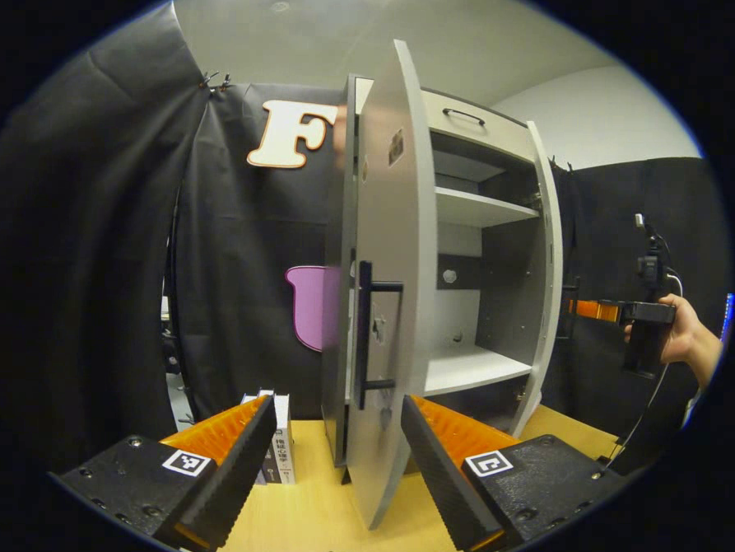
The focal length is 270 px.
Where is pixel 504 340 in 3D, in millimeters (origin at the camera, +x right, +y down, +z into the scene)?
(398, 204, 666)

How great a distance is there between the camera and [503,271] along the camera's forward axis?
0.70 metres

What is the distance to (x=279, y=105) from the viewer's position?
0.65 meters

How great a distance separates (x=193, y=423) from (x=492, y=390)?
0.93 metres

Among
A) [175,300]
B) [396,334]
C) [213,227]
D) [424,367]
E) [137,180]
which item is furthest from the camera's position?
[213,227]

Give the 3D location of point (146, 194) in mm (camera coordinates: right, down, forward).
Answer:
(-522, -235, 436)

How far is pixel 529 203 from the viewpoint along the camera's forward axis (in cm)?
57.2

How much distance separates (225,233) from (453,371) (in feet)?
2.38

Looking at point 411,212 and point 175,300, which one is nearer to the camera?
point 411,212

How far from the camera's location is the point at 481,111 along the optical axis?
49.8 cm

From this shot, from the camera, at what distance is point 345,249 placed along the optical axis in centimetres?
41.0

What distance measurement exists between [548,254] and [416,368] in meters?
0.54

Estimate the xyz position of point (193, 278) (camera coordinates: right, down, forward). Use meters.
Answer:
(-0.459, 0.002, 0.591)

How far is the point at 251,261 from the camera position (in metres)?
0.68

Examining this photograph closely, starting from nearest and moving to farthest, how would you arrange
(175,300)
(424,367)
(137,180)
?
(424,367) < (137,180) < (175,300)

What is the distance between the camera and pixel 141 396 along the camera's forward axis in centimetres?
40.9

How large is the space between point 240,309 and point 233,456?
67.6 cm

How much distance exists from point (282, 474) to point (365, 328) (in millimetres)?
544

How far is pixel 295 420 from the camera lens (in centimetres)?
74.2

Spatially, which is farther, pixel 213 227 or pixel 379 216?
pixel 213 227

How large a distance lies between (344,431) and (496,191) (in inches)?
32.14

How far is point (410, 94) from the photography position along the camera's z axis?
0.599 feet

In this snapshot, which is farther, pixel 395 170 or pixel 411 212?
pixel 395 170
